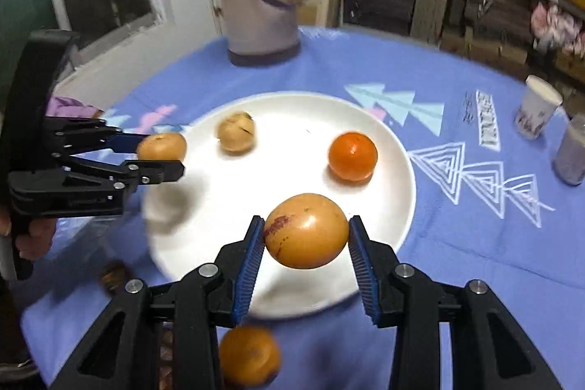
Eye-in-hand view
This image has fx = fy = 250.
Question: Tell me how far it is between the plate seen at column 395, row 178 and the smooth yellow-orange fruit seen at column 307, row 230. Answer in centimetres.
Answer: 14.3 centimetres

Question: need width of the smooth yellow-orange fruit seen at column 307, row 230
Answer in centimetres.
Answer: 4.0 centimetres

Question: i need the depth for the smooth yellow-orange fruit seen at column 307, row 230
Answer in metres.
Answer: 0.109 metres

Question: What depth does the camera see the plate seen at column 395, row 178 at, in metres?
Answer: 0.225 metres

